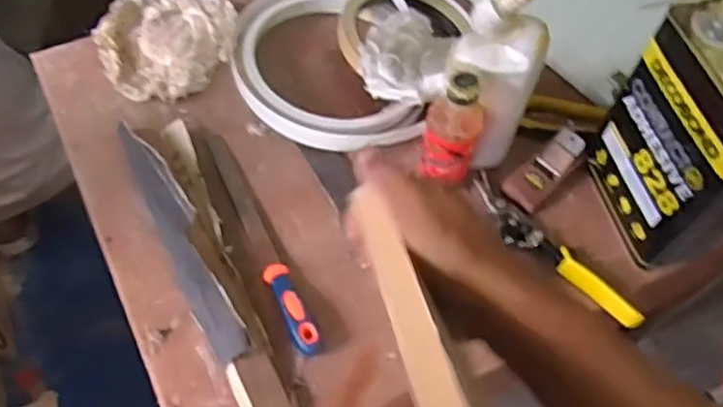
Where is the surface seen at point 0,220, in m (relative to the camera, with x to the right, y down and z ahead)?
(-0.709, 0.033, 1.330)

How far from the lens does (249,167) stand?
31.23 inches

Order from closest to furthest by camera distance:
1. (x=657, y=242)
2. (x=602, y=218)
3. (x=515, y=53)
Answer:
(x=515, y=53) → (x=657, y=242) → (x=602, y=218)

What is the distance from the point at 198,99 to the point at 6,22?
0.986m

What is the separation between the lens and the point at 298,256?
0.746 m

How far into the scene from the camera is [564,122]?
0.816 m

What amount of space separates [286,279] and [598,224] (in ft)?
1.193

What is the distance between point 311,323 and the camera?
681mm

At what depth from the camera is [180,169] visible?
0.776m

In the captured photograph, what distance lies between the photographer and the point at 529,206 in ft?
2.510

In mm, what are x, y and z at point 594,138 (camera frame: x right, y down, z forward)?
(271, -76, 785)

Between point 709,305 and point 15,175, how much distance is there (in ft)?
4.977

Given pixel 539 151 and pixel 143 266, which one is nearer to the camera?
pixel 143 266

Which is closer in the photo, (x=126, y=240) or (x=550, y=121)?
(x=126, y=240)

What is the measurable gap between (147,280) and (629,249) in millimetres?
530

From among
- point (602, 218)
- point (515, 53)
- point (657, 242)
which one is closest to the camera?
point (515, 53)

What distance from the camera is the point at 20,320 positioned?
1.575 metres

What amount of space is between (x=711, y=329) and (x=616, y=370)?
1.441 meters

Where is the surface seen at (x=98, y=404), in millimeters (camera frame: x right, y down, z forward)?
(-561, 427, 1459)

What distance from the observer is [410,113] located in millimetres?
796

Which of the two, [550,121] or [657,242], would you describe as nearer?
[657,242]

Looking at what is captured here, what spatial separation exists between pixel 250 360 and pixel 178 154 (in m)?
0.266

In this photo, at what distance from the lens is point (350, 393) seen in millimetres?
317
